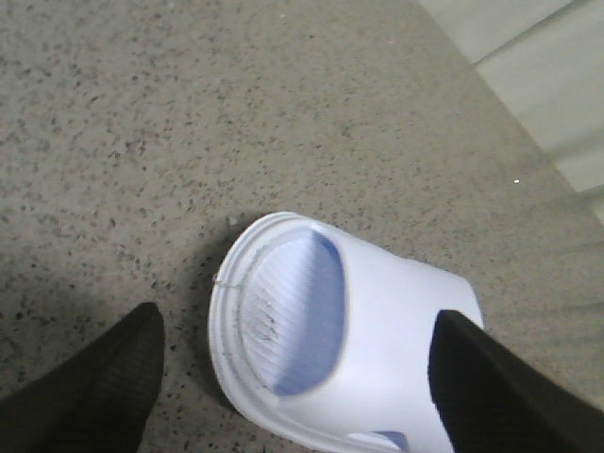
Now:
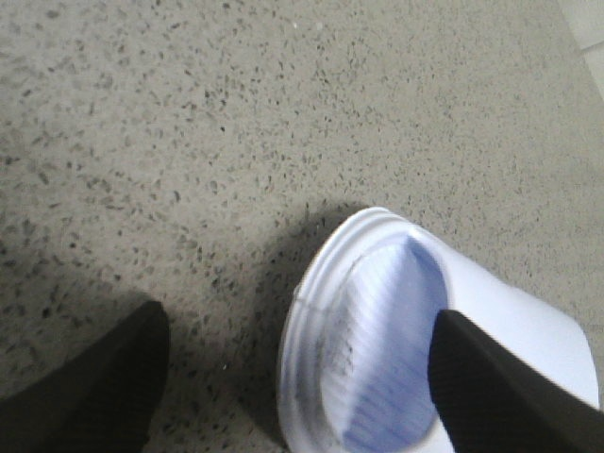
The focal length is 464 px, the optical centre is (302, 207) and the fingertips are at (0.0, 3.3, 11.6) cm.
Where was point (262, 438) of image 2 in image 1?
[212, 402]
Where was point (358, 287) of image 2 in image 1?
[273, 272]
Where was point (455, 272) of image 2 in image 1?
[350, 250]
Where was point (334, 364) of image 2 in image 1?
[257, 331]
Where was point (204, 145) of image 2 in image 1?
[130, 182]
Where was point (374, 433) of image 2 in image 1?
[302, 385]
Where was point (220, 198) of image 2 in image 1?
[149, 220]
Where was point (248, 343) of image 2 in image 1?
[189, 329]
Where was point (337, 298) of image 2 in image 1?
[250, 279]
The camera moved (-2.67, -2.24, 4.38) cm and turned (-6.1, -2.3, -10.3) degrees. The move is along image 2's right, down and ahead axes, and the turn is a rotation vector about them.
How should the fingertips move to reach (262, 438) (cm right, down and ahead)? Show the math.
In image 1: (212, 402)
Lens distortion: small
Without the rotation = (212, 402) rotated by (6.1, 2.3, 10.3) degrees = (206, 329)
Disparity in y = 329 - 438 = -109 px
Pixels from centre = 329 - 207 = 122 px
Depth = (focal length × move down - pixels from centre × move ahead) / disparity = (464 × (-2.24) - 122 × 4.38) / (-109) = (-1039.36 - 534.36) / (-109) = -1573.72 / (-109) = 14.4 cm
Right of the camera = (x - centre x) × depth / focal length = (262 - 302) × 14.4 / 464 = -1.2 cm
Down from the camera = (y - centre y) × depth / focal length = (438 - 207) × 14.4 / 464 = 7.2 cm
From the fingertips = (right, down, depth) - fingertips = (-1.2, 7.2, 14.4) - (0.0, 3.3, 11.6) = (-1.2, 3.9, 2.8) cm
Between the fingers? no
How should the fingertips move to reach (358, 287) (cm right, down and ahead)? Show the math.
In image 1: (273, 272)
Lens distortion: small
Without the rotation = (273, 272) rotated by (6.1, 2.3, 10.3) degrees = (285, 218)
Disparity in x = 285 - 358 = -73 px
Pixels from centre = 285 - 302 = -17 px
Depth = (focal length × move right - pixels from centre × move ahead) / disparity = (464 × (-2.67) - (-17) × 4.38) / (-73) = (-1238.88 - (-74.46)) / (-73) = -1164.42 / (-73) = 16.0 cm
Right of the camera = (x - centre x) × depth / focal length = (358 - 302) × 16.0 / 464 = 1.9 cm
Down from the camera = (y - centre y) × depth / focal length = (287 - 207) × 16.0 / 464 = 2.8 cm
From the fingertips = (right, down, depth) - fingertips = (1.9, 2.8, 16.0) - (0.0, 3.3, 11.6) = (1.9, -0.5, 4.4) cm
Between the fingers? no
